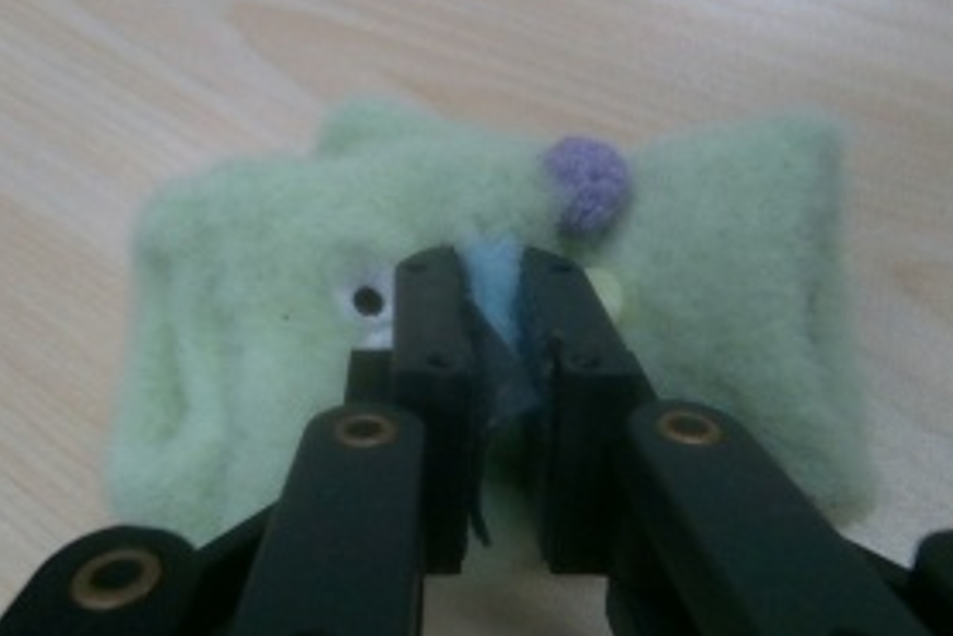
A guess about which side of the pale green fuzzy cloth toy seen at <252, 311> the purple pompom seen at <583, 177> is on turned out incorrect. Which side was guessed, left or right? left
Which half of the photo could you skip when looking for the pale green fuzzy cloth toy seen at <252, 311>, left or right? right
